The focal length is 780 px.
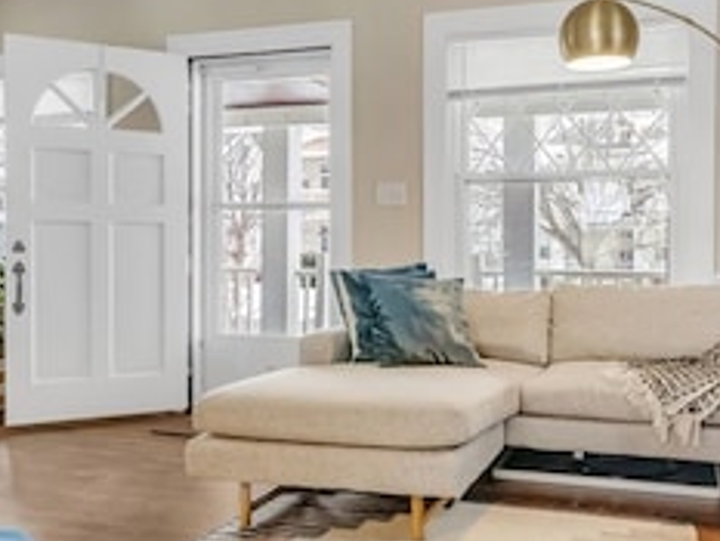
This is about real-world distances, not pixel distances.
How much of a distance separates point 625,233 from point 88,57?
3.06 m

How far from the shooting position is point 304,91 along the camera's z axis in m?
4.59

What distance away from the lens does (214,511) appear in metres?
2.93

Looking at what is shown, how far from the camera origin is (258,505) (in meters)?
2.97

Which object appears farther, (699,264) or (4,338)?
(4,338)

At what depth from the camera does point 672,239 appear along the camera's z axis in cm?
365

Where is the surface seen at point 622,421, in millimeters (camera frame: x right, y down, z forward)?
(983, 558, 2801)

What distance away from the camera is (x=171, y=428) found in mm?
4298

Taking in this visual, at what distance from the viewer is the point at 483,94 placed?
157 inches

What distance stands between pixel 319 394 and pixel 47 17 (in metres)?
3.61

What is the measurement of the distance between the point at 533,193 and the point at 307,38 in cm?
151

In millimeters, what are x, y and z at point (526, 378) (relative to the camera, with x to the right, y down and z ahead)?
(672, 424, 3017)

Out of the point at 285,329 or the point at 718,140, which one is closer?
the point at 718,140

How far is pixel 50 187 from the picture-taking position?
437 cm

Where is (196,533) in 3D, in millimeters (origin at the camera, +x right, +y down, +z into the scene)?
(-535, 888, 2710)

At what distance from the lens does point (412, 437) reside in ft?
8.10

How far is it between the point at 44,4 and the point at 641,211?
3.84 meters

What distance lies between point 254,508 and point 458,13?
2585mm

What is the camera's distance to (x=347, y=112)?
4.23 metres

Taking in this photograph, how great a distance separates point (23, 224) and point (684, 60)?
3.47 m
